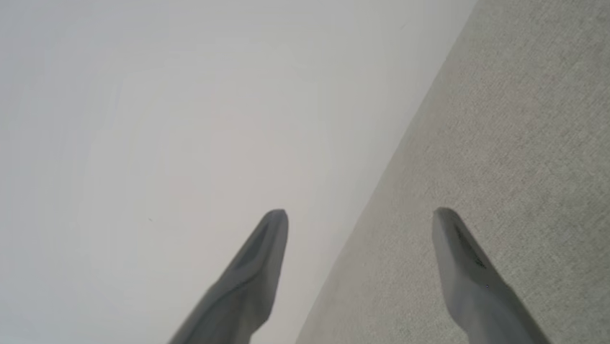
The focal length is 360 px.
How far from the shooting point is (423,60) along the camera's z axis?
0.492 metres

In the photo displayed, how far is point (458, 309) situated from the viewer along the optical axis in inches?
3.32

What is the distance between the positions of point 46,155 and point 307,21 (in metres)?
0.469

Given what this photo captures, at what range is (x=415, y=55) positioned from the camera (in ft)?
1.608

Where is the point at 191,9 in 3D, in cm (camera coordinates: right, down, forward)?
(-15.5, -22.3, 50.0)

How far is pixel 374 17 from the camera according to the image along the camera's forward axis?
1.556 ft

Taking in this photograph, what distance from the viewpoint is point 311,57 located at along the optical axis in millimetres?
515

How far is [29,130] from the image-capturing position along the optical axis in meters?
0.596

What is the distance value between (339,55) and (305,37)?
0.177ft

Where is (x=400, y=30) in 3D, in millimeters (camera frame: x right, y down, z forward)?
(133, -197, 477)

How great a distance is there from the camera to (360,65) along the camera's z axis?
512 millimetres

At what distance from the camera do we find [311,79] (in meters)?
0.532

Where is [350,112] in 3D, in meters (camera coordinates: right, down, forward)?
(0.071, -0.094, 0.551)

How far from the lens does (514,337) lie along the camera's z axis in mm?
67
